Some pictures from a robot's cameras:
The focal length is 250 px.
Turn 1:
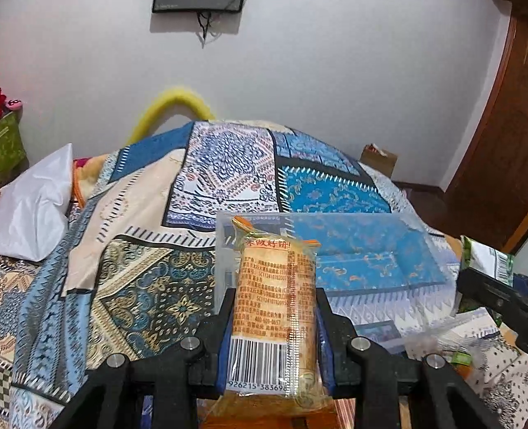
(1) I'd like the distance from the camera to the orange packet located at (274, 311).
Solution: 91 mm.
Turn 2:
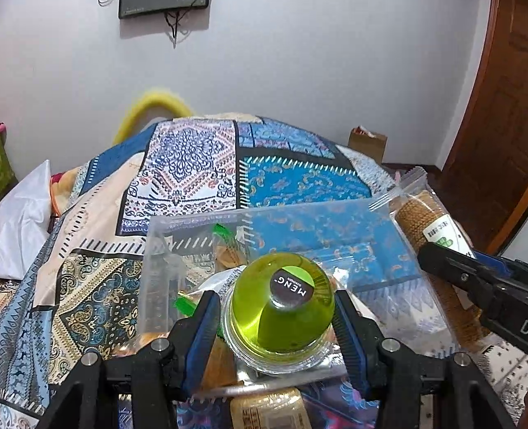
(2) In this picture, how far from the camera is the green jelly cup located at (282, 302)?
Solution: 82 mm.
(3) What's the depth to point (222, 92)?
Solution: 1123 mm.
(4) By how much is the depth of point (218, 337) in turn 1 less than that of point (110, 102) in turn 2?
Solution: 900 mm.
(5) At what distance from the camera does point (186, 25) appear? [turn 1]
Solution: 870 mm.
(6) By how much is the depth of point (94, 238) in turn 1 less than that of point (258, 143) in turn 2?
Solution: 146 mm.
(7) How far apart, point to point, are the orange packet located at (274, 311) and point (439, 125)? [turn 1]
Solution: 1975 mm.
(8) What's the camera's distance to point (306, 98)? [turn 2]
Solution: 1241 mm.
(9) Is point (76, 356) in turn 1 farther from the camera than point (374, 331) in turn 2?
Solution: Yep.
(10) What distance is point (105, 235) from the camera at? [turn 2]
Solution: 283 mm.
